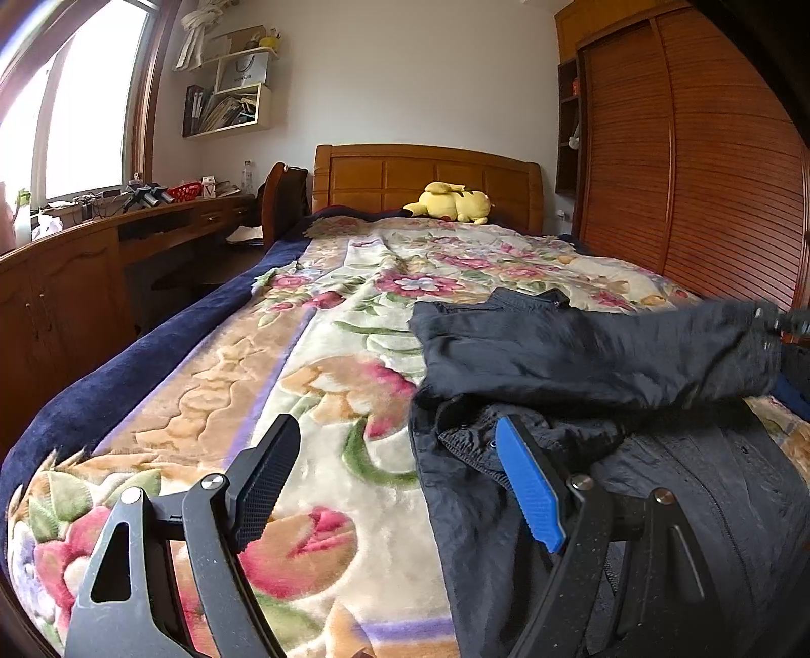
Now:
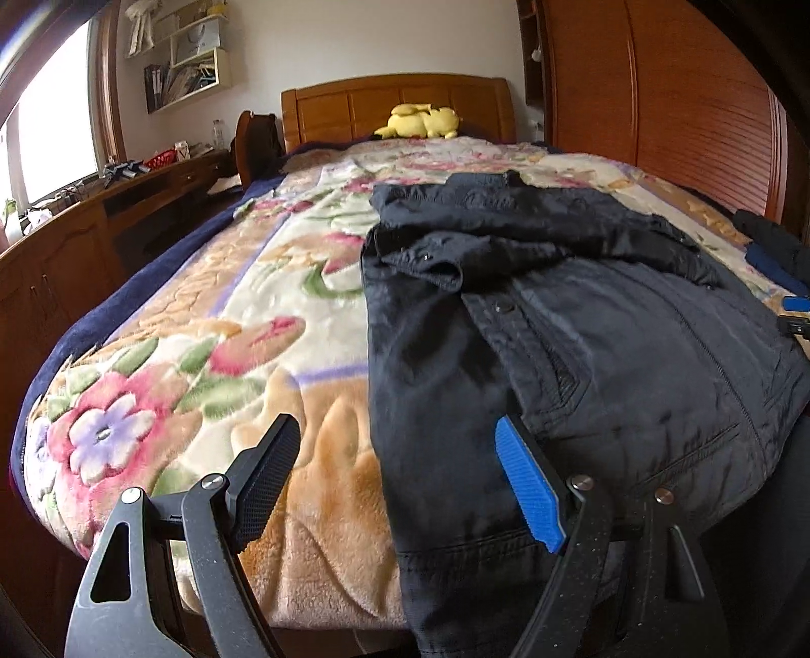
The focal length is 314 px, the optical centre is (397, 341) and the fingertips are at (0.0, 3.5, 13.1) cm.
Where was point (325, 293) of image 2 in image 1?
[372, 475]
